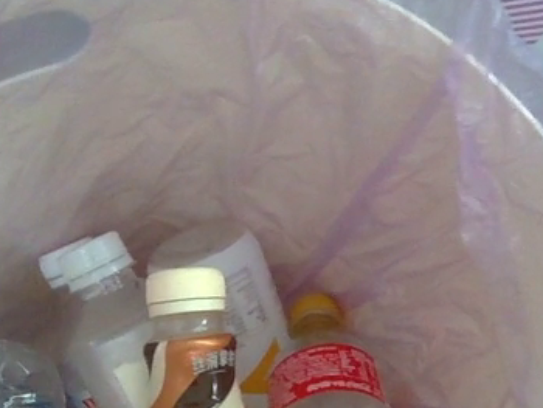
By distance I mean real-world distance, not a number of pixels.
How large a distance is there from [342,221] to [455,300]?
0.234 feet

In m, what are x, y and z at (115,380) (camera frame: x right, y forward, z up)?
(-0.068, 0.267, -0.077)

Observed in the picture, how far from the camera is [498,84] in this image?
204mm

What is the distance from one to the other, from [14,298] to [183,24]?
0.186m

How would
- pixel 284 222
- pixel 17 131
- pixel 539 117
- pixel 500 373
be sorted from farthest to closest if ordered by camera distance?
pixel 284 222
pixel 17 131
pixel 500 373
pixel 539 117

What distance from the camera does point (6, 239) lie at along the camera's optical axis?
1.008ft

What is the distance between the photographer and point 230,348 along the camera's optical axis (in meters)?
0.245

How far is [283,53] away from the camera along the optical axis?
9.14 inches

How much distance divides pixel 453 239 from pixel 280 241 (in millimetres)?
117

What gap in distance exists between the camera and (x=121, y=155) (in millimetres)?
299

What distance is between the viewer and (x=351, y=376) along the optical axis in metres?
0.287

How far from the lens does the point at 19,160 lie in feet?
0.896

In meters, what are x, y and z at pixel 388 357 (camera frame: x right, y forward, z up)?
(0.062, 0.316, -0.081)

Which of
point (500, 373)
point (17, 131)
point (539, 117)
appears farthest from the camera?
point (17, 131)

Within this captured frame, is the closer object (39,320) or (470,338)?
(470,338)

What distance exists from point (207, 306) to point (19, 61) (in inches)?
4.49

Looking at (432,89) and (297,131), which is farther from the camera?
(297,131)

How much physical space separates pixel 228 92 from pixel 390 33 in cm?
7.4

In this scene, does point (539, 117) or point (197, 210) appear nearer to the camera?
point (539, 117)

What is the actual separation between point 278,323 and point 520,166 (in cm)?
17.5

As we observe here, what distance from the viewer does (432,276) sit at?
0.270 metres

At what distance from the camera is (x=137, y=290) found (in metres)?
0.294

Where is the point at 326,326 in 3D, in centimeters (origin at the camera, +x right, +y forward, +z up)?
(3.2, 34.3, -7.0)
